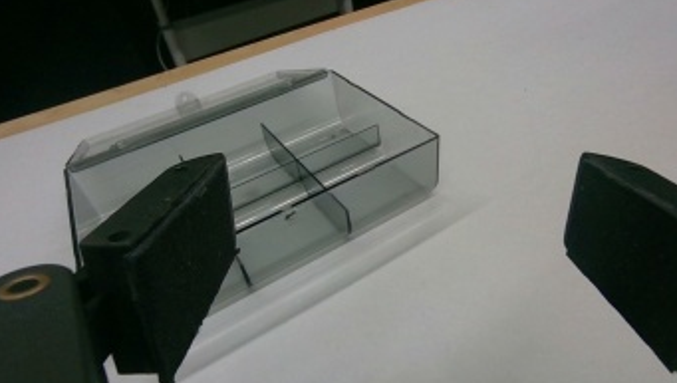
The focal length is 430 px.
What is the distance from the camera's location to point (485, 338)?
18.4cm

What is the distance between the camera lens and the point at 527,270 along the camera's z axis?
20.7 centimetres

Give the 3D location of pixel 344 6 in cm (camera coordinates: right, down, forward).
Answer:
(3.2, -87.3, 204.8)

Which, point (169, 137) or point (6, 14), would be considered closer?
point (169, 137)

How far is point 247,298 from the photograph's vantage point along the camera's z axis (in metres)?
0.225

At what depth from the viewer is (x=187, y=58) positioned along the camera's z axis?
184.1 cm

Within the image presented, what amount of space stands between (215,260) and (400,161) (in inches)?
5.88

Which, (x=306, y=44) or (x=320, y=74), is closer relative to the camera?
(x=320, y=74)

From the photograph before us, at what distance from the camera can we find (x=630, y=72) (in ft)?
1.132

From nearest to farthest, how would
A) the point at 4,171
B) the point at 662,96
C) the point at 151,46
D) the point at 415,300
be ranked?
the point at 415,300
the point at 662,96
the point at 4,171
the point at 151,46

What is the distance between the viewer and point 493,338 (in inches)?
7.20

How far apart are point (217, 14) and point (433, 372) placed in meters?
1.908

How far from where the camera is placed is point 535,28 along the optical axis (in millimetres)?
446

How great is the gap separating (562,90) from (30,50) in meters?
1.911

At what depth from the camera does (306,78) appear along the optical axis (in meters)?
0.317

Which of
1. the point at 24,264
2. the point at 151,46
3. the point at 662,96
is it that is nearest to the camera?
the point at 24,264

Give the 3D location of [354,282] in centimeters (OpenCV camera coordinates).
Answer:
(0.9, 4.7, 22.1)

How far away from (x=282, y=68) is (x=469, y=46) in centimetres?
19.5

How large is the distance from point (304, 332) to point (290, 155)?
0.119 metres

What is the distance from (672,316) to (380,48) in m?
0.434

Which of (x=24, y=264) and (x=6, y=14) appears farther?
(x=6, y=14)

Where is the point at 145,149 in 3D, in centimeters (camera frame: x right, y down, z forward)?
(-12.2, -2.6, 28.3)

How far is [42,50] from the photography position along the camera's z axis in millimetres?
1678
